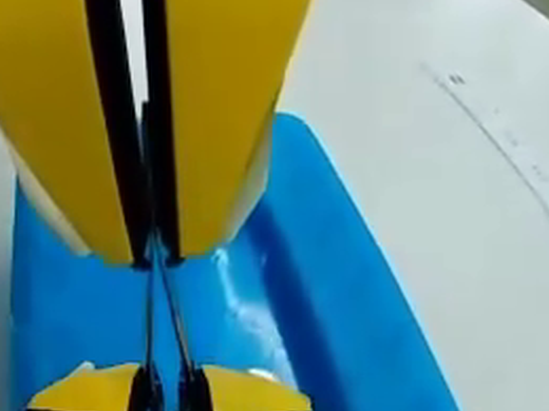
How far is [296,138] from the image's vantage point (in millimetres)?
196

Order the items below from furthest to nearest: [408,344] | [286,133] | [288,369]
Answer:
[286,133], [288,369], [408,344]

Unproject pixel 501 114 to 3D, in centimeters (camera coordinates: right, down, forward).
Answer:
(21.7, -7.8, 37.5)

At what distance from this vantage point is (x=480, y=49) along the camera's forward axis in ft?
1.587

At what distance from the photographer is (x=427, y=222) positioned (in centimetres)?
25.2

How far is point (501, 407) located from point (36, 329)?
0.669ft

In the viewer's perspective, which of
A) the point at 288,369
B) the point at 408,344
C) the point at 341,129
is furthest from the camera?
the point at 341,129

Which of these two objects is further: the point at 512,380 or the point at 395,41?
the point at 395,41

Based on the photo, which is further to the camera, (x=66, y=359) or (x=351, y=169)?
(x=351, y=169)

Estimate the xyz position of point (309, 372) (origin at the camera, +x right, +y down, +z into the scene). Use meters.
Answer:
(0.016, 0.067, 0.171)

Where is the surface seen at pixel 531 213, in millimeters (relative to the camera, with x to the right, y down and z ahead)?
(187, 10, 284)

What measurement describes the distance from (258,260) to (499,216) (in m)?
0.174

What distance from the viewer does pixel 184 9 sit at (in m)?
0.046

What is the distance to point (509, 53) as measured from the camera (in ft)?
1.677

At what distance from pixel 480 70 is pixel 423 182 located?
243mm

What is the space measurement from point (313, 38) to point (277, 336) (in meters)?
0.291

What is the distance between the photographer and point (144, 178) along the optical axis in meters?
0.060

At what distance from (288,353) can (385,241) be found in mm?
88

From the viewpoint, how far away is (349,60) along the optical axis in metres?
0.371

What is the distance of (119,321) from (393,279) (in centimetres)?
10.5

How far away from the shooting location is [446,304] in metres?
0.215

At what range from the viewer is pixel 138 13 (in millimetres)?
354

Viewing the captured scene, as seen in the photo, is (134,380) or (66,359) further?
(66,359)
